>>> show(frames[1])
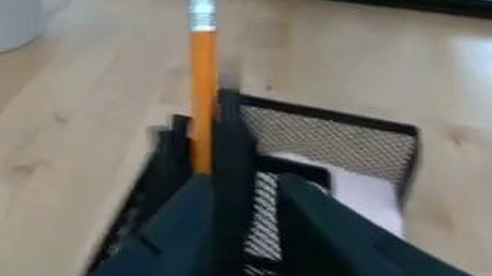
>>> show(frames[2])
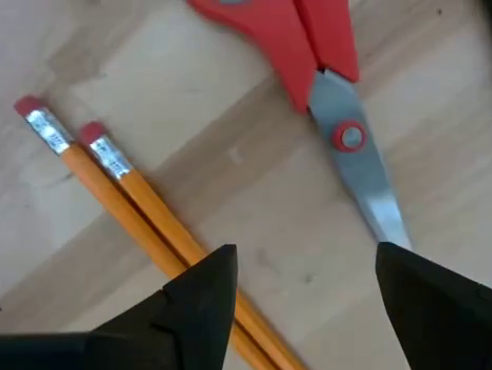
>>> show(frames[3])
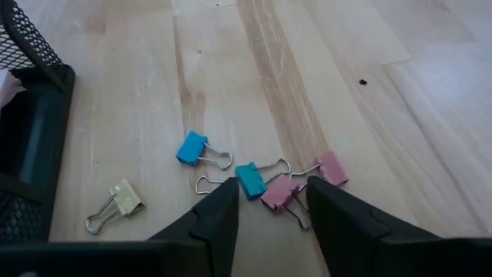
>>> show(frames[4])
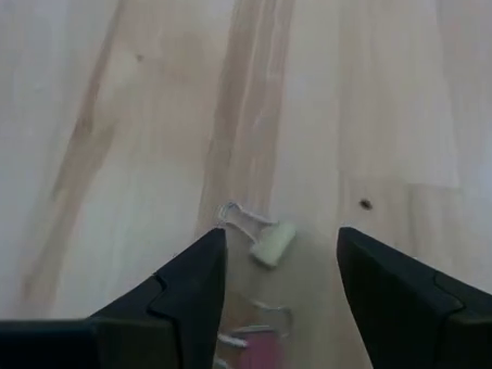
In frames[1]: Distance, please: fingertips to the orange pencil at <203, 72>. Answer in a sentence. That's about 4.1 cm.
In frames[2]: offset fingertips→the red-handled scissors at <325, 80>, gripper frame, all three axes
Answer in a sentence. It's 0.7 cm to the right, 5.2 cm up and 1.9 cm forward.
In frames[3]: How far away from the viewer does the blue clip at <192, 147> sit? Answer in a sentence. It's about 10.6 cm away.
